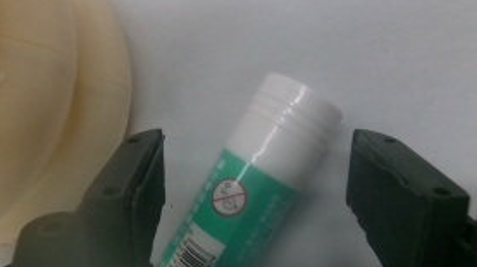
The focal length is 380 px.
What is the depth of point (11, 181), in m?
0.089
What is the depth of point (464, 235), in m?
0.067
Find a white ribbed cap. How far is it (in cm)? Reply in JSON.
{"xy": [281, 136], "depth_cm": 9.8}
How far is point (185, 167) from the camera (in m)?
0.128
